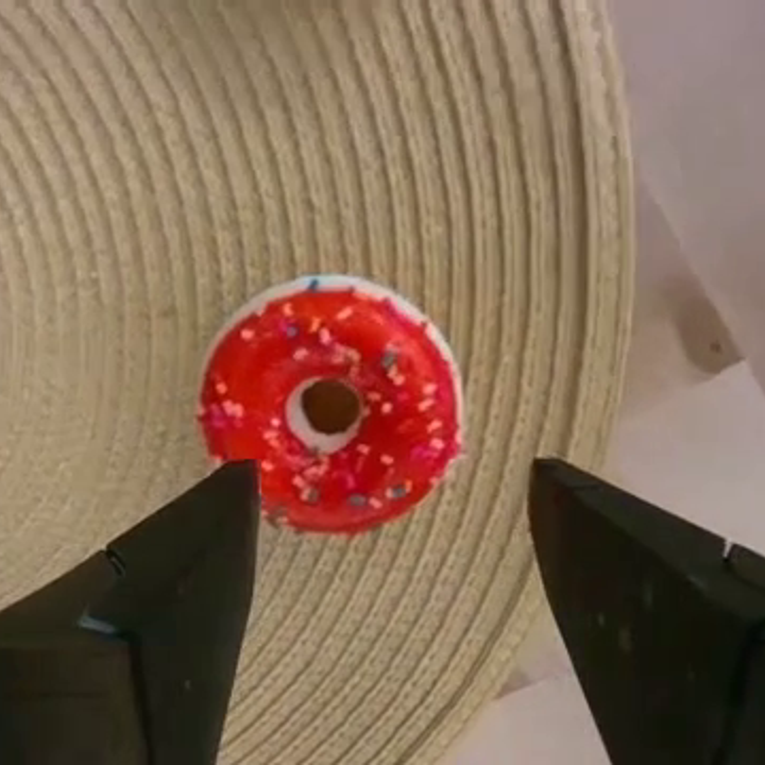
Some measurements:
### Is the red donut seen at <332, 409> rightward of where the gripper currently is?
nope

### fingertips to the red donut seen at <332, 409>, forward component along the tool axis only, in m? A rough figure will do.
0.02 meters

